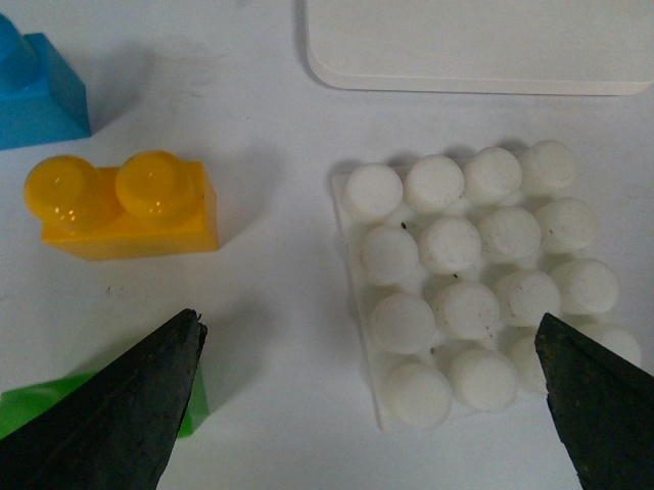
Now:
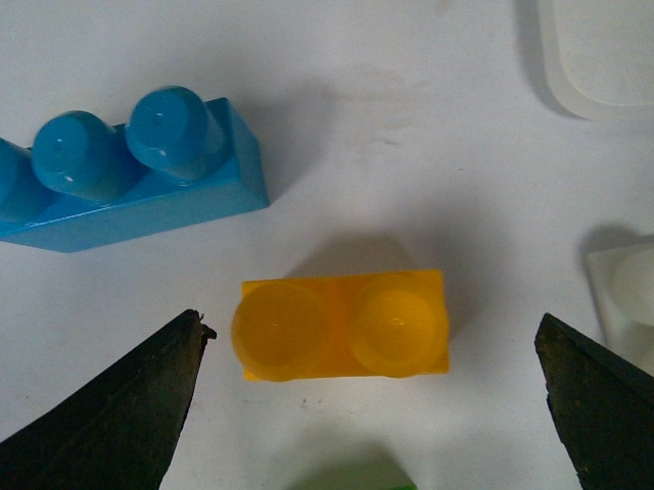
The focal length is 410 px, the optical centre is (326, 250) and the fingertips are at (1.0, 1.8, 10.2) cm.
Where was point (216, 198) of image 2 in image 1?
[32, 117]
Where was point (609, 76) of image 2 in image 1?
[342, 56]
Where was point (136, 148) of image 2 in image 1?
out of view
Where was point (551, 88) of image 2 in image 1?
[309, 63]
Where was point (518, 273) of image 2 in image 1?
[283, 191]
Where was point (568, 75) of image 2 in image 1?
[314, 53]
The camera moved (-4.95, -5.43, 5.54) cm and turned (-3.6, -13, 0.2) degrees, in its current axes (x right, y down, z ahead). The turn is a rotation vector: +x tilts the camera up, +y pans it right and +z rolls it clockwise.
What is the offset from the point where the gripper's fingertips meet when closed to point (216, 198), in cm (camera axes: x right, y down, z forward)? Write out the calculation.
In image 1: (32, 117)
Lens distortion: small
Corrected for the turn = (32, 117) rotated by (3.6, 13, -0.2) degrees = (150, 107)
Parallax in y = 107 - 198 = -91 px
Pixels from centre = 107 - 250 = -143 px
Depth = (focal length * move down - pixels from centre * move ahead) / parallax = (410 * (-5.43) - (-143) * 5.54) / (-91) = (-2226.3 - (-792.22)) / (-91) = -1434.08 / (-91) = 15.8 cm
Right of the camera = (x - centre x) * depth / focal length = (216 - 326) * 15.8 / 410 = -4.2 cm
Down from the camera = (y - centre y) * depth / focal length = (198 - 250) * 15.8 / 410 = -2.0 cm
Offset = (right, down, depth) - fingertips = (-4.2, -2.0, 15.8) - (1.0, 1.8, 10.2) = (-5.2, -3.8, 5.6) cm
Would closing now pinch that exact spot? no
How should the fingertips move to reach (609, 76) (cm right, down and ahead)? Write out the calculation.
In image 1: (342, 56)
Lens distortion: small
Corrected for the turn = (342, 56) rotated by (3.6, 13, -0.2) degrees = (439, 15)
Parallax in x = 439 - 609 = -170 px
Pixels from centre = 439 - 326 = 113 px
Depth = (focal length * move right - pixels from centre * move ahead) / parallax = (410 * (-4.95) - 113 * 5.54) / (-170) = (-2029.5 - 626.02) / (-170) = -2655.52 / (-170) = 15.6 cm
Right of the camera: about 10.9 cm
Down from the camera: about -6.8 cm
Offset = (right, down, depth) - fingertips = (10.9, -6.8, 15.6) - (1.0, 1.8, 10.2) = (9.9, -8.6, 5.4) cm
Would closing now pinch that exact spot? no
